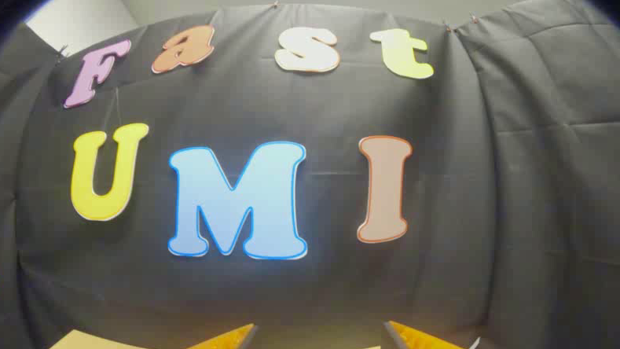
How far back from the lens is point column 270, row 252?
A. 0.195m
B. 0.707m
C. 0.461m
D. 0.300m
B.
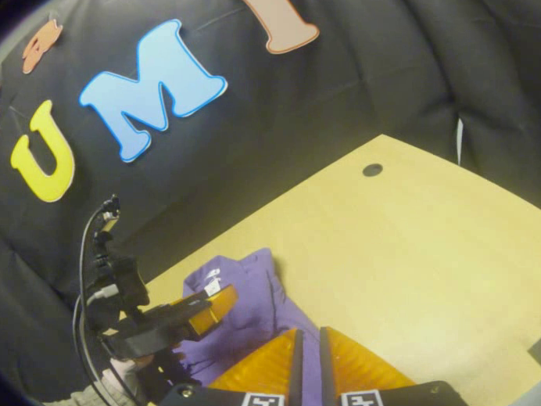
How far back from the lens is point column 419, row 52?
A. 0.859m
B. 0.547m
B.
